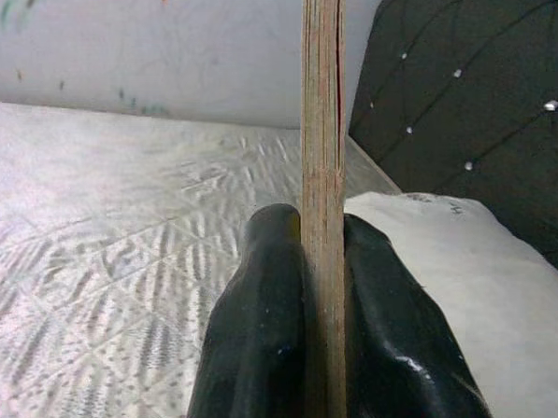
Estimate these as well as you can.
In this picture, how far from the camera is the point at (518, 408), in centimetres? approximately 38.8 cm
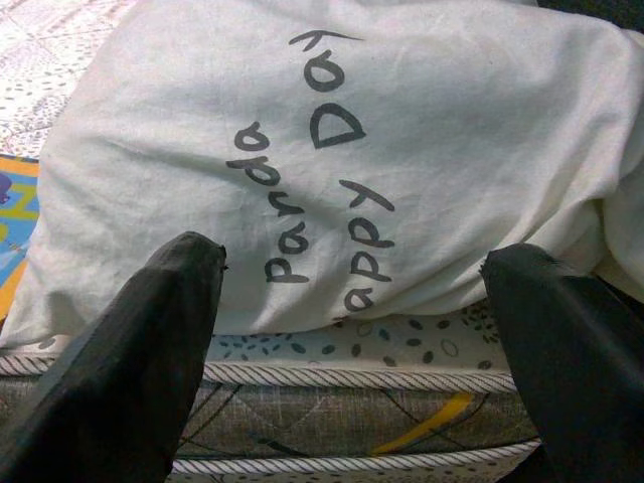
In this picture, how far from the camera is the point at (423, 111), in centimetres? approximately 16.2 cm
